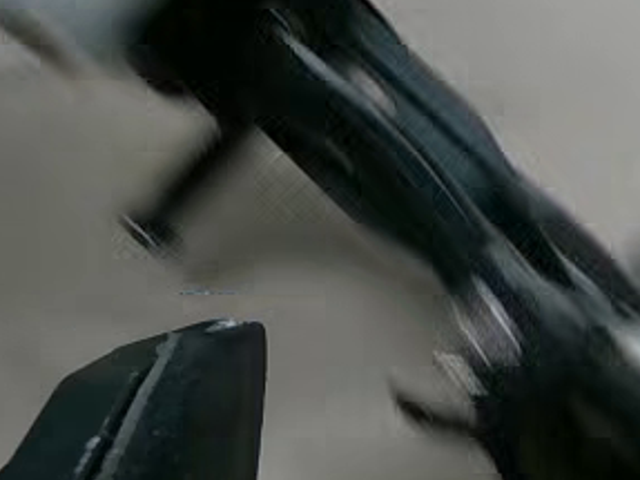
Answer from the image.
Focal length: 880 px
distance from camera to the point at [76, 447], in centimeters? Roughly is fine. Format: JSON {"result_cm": 7}
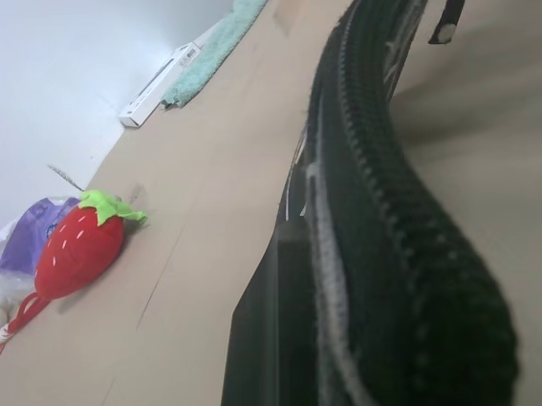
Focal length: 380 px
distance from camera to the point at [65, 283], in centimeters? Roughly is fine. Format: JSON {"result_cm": 34}
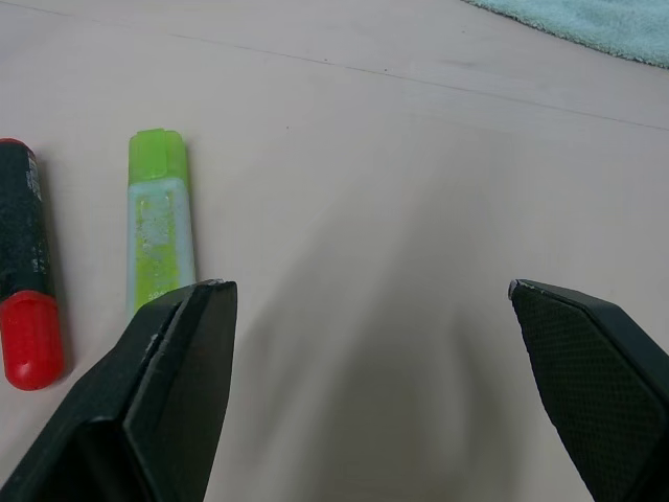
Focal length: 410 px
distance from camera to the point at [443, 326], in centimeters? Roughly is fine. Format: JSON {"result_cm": 15}
